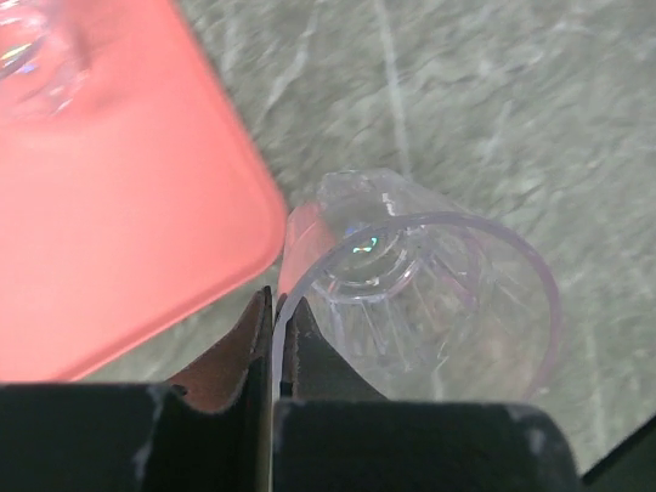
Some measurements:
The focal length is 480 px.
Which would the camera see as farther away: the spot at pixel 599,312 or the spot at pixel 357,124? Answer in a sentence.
The spot at pixel 599,312 lies farther out.
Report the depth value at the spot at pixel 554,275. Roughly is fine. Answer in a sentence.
That's 347 mm.
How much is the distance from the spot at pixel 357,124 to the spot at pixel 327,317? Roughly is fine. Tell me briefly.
approx 138 mm
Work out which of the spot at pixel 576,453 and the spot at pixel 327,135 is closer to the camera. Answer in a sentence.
Pretty sure it's the spot at pixel 327,135.
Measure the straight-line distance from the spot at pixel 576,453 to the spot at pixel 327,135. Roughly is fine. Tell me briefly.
Around 294 mm.
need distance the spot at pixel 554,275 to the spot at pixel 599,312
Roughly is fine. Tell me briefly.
50 mm or so.
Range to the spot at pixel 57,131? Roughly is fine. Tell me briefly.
256 mm, roughly.
